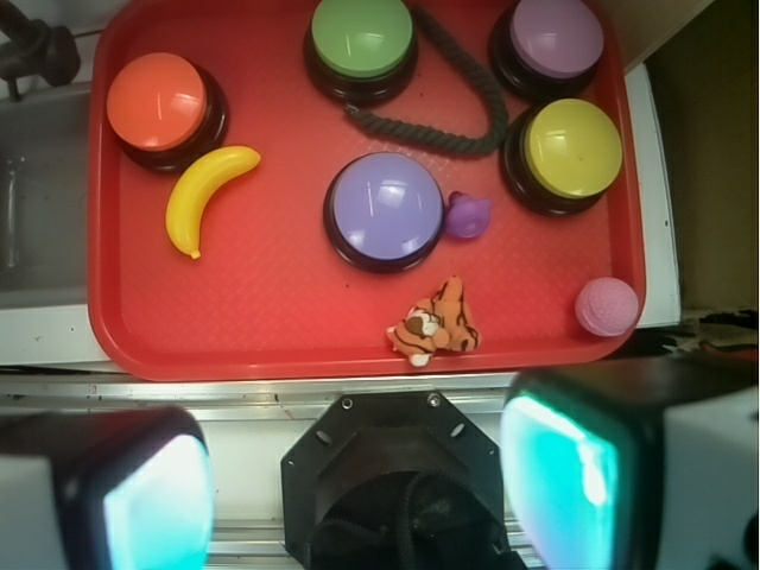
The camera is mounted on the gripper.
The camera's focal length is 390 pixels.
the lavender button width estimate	80 mm.
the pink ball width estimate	41 mm.
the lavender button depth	250 mm.
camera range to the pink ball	258 mm.
